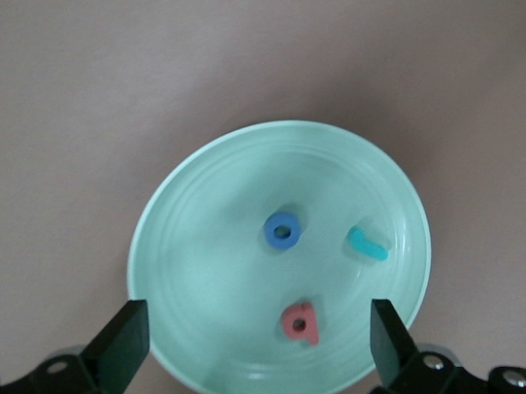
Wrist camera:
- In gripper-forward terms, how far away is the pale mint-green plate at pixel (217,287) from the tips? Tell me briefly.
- 92 mm along the approach axis.
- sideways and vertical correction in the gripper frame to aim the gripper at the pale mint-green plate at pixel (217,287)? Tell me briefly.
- You'd move 36 mm left and 30 mm down.
